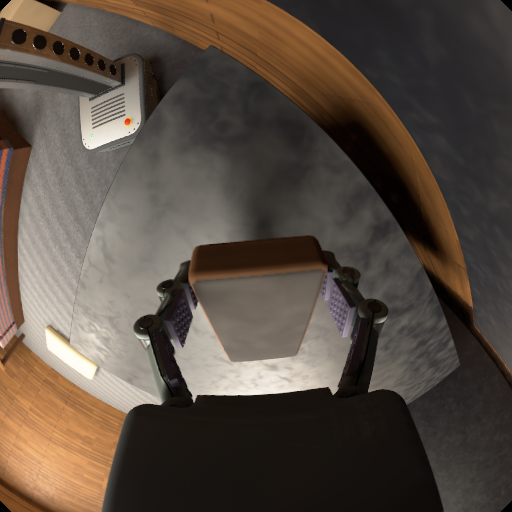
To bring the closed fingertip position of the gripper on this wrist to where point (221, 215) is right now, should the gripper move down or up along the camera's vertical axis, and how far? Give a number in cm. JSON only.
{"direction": "up", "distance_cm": 5.9}

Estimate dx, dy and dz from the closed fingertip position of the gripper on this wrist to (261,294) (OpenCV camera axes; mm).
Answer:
(2, 8, -16)

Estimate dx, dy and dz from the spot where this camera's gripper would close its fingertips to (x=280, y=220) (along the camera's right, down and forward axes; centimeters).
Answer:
(2.6, -5.4, 9.4)

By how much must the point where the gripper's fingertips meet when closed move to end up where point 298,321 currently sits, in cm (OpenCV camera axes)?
(3.1, 3.5, 1.5)

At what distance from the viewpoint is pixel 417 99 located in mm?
116

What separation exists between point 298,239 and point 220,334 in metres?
0.10

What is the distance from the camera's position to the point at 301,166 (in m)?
0.21

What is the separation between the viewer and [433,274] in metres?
1.07

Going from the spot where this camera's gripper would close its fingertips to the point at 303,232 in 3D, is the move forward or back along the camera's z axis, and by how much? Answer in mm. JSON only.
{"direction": "forward", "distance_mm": 101}

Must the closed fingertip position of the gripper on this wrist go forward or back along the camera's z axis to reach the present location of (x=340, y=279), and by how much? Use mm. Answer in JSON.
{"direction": "back", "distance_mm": 27}

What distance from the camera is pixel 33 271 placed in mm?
1337

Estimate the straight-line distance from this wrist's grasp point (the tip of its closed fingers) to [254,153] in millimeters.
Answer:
133

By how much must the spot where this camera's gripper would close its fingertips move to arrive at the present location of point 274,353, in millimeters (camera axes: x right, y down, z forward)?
(18, 87, 66)

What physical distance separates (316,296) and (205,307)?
7.1cm

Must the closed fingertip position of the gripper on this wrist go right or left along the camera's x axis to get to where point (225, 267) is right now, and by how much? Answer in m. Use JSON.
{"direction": "left", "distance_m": 0.018}

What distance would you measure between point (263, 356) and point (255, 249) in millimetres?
142

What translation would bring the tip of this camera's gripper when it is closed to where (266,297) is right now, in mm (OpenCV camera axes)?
(5, 10, -13)

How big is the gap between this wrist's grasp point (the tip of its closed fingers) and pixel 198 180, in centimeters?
13.3

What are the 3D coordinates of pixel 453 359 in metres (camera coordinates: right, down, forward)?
(0.697, 0.365, 0.457)

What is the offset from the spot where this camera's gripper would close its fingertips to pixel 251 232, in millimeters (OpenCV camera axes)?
(-6, -41, 100)
